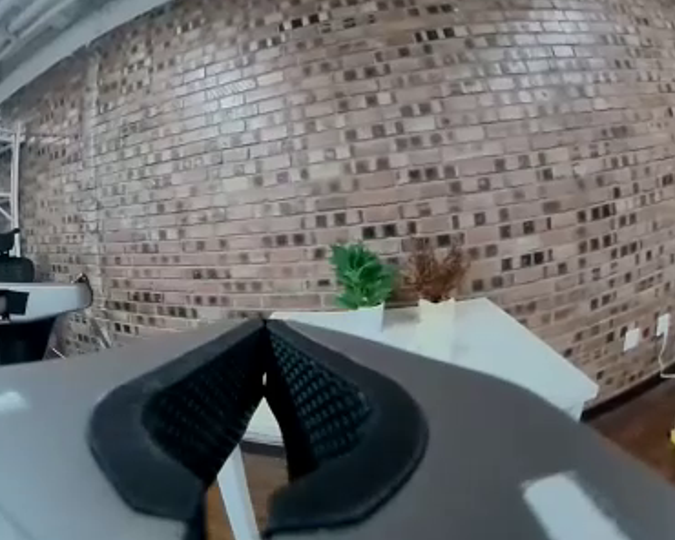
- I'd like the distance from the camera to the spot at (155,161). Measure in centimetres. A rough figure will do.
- 100 centimeters.
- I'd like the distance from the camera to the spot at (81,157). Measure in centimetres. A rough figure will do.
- 101 centimeters.
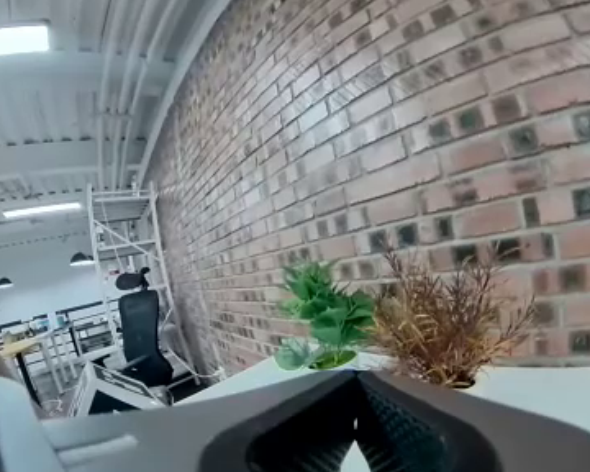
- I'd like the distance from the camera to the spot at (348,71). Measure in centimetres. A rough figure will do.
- 54 centimeters.
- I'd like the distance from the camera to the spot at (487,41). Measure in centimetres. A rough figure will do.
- 30 centimeters.
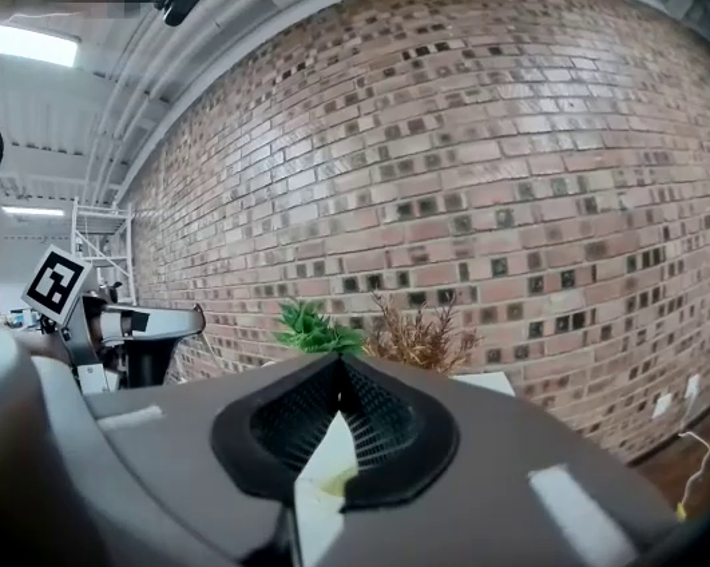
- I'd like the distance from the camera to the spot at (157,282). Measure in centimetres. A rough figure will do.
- 112 centimeters.
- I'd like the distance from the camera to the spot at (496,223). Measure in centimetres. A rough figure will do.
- 44 centimeters.
